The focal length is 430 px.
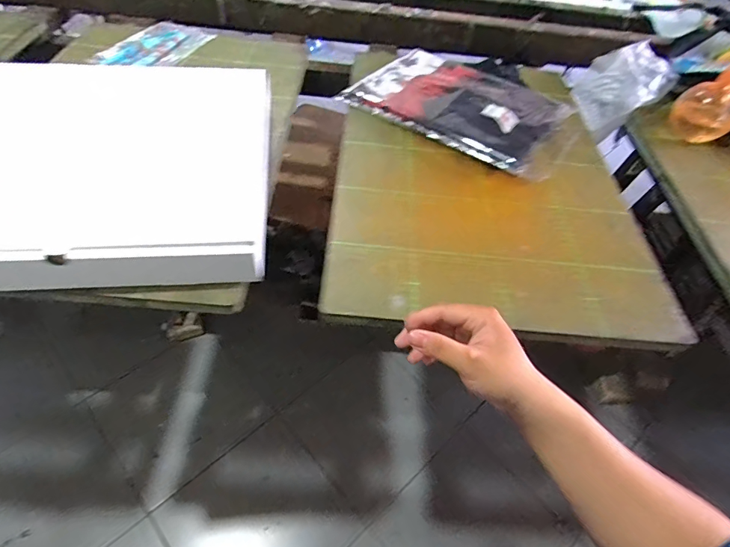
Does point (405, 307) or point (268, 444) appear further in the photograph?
point (268, 444)

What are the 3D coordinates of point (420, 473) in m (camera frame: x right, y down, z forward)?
(0.161, 0.577, 1.231)

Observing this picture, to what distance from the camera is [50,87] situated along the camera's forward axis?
0.614 m

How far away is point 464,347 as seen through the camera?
33.8 centimetres

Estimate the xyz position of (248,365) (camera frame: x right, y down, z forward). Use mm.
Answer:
(-370, 294, 1357)

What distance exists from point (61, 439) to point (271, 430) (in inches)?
23.53

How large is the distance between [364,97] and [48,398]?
127.6cm

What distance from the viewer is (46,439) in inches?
48.18

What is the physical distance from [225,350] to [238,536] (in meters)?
0.542

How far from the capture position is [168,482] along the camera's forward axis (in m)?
1.209

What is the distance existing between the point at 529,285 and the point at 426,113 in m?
0.346

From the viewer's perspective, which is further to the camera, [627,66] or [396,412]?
[396,412]

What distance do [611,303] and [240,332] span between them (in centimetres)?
117.4

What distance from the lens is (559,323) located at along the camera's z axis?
1.541ft

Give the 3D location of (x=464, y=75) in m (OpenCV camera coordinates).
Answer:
(0.181, -0.361, 0.779)

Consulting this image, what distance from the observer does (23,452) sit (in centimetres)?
119.6

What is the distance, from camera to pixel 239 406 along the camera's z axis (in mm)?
1298

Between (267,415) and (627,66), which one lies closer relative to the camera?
(627,66)

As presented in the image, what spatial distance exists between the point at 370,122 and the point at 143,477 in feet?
3.901

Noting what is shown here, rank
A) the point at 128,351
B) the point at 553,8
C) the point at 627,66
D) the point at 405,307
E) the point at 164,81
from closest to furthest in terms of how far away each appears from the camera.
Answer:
the point at 405,307
the point at 164,81
the point at 627,66
the point at 553,8
the point at 128,351

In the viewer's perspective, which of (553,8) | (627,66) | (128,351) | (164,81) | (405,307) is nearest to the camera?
(405,307)

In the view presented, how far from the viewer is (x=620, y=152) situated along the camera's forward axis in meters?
1.307

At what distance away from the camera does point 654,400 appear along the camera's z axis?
157.8 centimetres
